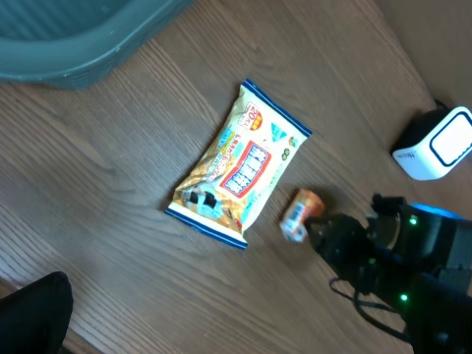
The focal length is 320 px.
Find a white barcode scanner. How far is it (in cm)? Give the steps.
Position in the image: (441, 137)
Opposite edges: (416, 118), (457, 162)
Size in pixels = sqrt((457 - 416)^2 + (162 - 118)^2) = 60 px
Actual size: about 10.7 cm
Distance from the camera = focal length * actual size / size in pixels = 320 * 10.7 / 60 = 57.1 cm
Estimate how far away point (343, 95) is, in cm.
55.8
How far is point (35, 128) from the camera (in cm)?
38.8
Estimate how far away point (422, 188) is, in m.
0.64
